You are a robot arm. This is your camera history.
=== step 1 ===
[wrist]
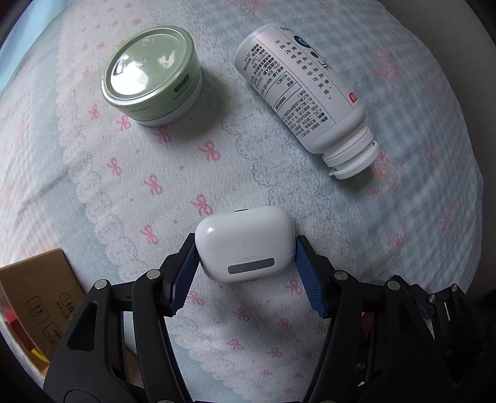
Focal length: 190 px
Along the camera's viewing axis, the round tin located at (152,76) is 8.8 centimeters out.
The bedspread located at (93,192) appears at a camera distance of 12.2 centimeters.
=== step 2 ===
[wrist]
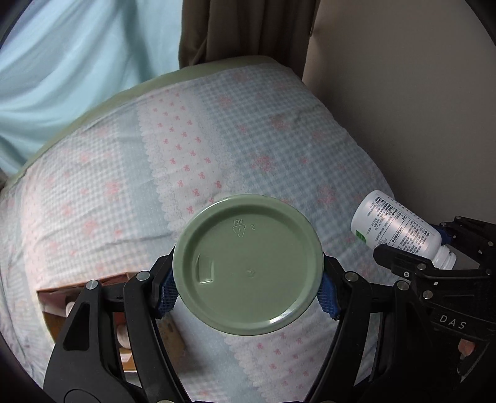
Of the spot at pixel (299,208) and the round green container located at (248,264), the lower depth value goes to the round green container located at (248,264).
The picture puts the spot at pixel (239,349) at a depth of 26.7 centimeters.
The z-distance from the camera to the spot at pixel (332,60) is 53.3 centimeters.
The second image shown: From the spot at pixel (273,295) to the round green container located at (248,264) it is 1.9 centimeters.
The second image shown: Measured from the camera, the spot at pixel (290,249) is 8.1 centimeters away.
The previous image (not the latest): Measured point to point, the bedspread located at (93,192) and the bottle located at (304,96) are 17.2 centimeters apart.
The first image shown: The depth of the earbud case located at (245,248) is 9.8 centimeters.
